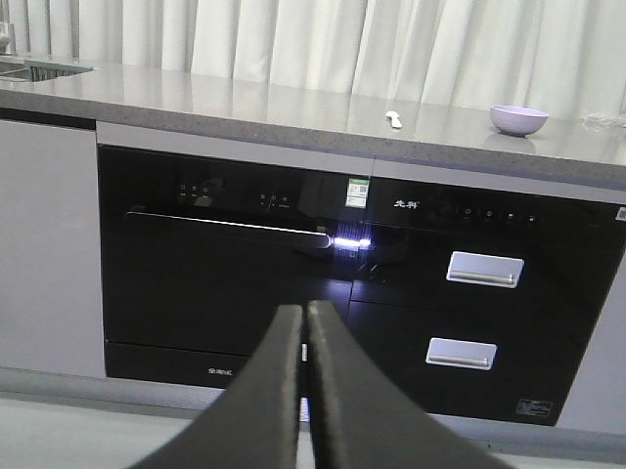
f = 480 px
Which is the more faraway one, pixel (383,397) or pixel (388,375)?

pixel (388,375)

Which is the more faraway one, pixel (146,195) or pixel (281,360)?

pixel (146,195)

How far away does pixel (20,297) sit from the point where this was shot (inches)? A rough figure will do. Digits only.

46

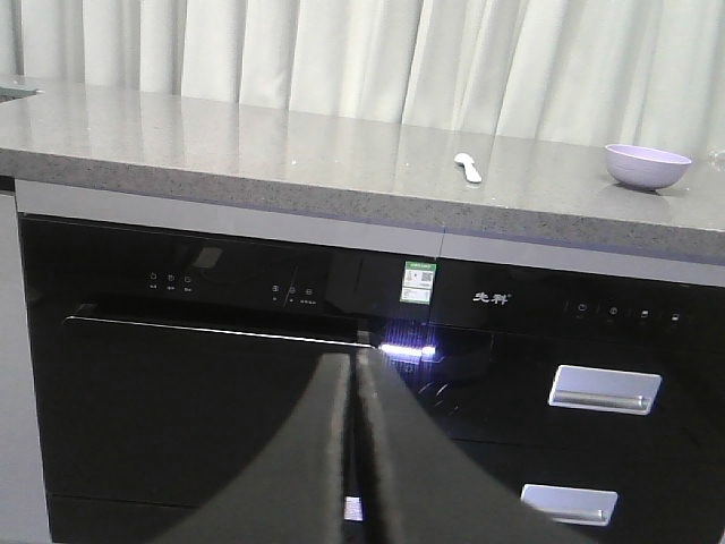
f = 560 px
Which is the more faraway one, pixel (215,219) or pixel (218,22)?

pixel (218,22)

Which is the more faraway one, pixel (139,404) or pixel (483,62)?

pixel (483,62)

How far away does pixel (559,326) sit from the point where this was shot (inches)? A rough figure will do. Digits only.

33

